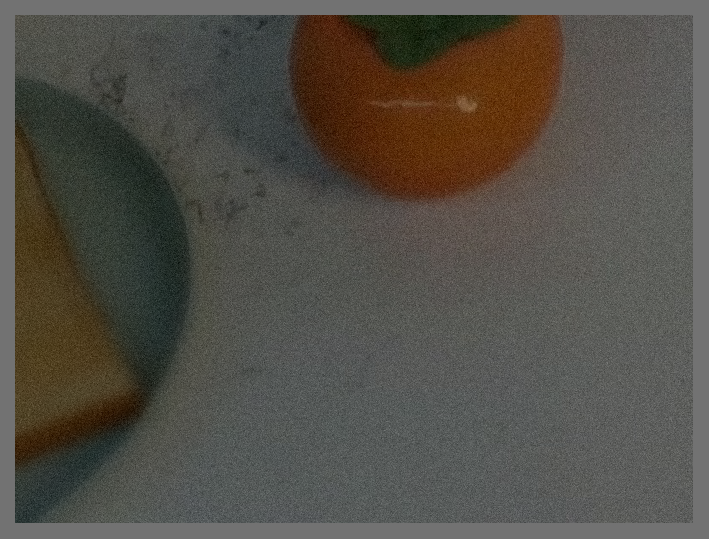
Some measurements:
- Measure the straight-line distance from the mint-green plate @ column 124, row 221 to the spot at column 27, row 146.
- The distance of the mint-green plate @ column 124, row 221 from the spot at column 27, row 146 is about 3.8 cm.
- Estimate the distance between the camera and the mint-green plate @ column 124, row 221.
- The camera depth at the mint-green plate @ column 124, row 221 is 48.1 cm.
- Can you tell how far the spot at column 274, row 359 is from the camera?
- The estimated depth of the spot at column 274, row 359 from the camera is 45.2 cm.
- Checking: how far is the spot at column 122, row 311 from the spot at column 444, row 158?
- The spot at column 444, row 158 lies at a distance from the spot at column 122, row 311 of about 10.7 cm.
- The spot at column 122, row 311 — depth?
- The spot at column 122, row 311 has a depth from the camera of 46.1 cm.
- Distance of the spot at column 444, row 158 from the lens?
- In this image, the depth of the spot at column 444, row 158 is roughly 44.7 cm.
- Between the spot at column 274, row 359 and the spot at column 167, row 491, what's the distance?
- The spot at column 167, row 491 lies at a distance from the spot at column 274, row 359 of about 5.1 cm.
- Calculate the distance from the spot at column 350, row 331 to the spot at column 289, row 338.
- The segment joining the spot at column 350, row 331 and the spot at column 289, row 338 has a length of 1.8 cm.
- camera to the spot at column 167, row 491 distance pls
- The range from the camera to the spot at column 167, row 491 is 42.9 cm.
